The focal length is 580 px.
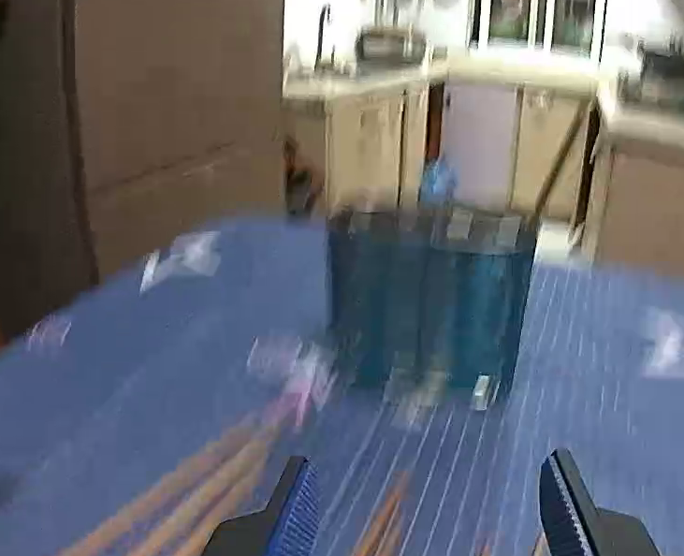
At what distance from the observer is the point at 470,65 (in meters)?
2.928

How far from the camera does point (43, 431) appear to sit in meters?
0.402

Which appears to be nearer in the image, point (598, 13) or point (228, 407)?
point (228, 407)

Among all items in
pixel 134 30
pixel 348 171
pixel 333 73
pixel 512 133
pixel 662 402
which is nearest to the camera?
pixel 662 402

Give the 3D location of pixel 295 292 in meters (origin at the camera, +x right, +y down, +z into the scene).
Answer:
(-0.050, 0.015, 0.616)

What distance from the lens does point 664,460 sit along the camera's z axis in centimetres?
35.1

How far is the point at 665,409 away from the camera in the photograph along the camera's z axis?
1.329 ft

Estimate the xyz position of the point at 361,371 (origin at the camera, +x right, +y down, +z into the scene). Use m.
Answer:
(0.014, 0.070, 0.432)

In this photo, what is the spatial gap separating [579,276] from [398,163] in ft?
5.723

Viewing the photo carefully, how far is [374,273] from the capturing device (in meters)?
0.398

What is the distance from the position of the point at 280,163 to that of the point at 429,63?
1999mm

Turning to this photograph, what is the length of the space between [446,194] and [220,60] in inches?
72.69

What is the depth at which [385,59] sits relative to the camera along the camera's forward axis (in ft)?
9.682

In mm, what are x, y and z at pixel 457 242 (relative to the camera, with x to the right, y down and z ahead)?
(75, -23, 373)

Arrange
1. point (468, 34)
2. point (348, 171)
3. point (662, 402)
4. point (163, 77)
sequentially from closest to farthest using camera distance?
point (662, 402) → point (163, 77) → point (348, 171) → point (468, 34)

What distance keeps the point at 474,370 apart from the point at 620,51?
3.164m

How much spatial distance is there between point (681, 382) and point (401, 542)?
0.992 feet

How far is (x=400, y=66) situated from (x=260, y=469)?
9.404ft

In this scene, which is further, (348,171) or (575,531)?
(348,171)

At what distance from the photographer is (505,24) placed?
3.136 m

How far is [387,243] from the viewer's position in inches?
15.17

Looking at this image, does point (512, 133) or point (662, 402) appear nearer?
point (662, 402)

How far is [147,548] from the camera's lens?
0.302m
